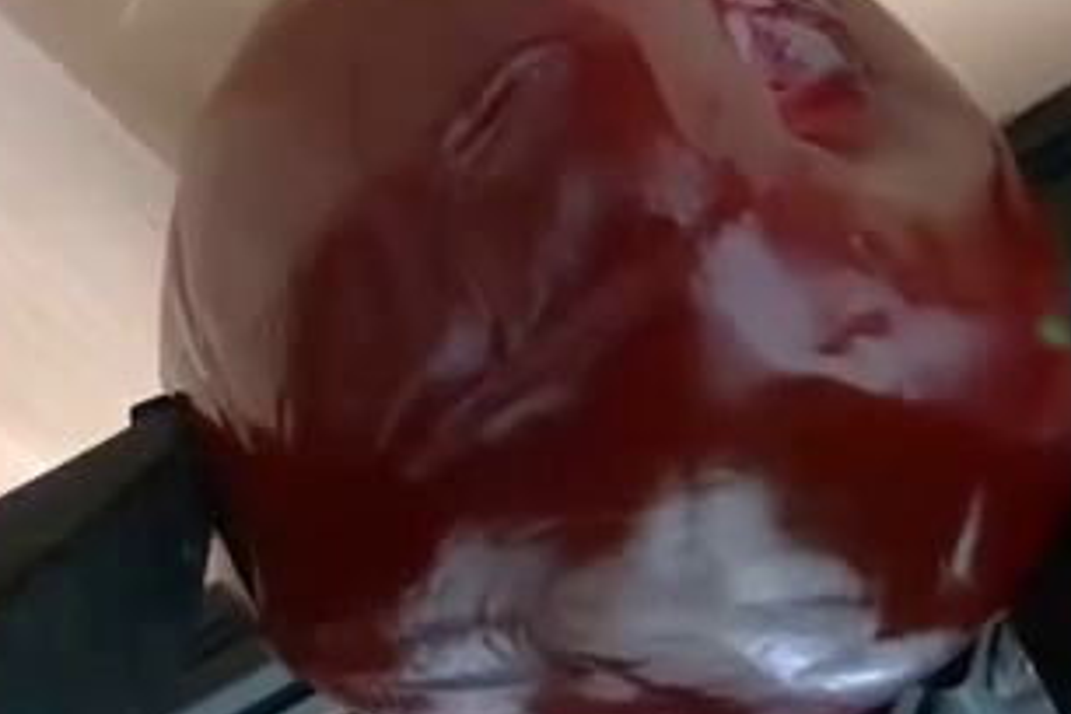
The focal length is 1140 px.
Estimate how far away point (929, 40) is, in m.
0.150
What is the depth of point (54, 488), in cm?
8.4
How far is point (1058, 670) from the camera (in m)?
0.094
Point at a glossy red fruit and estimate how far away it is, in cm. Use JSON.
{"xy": [617, 316], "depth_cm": 7.6}
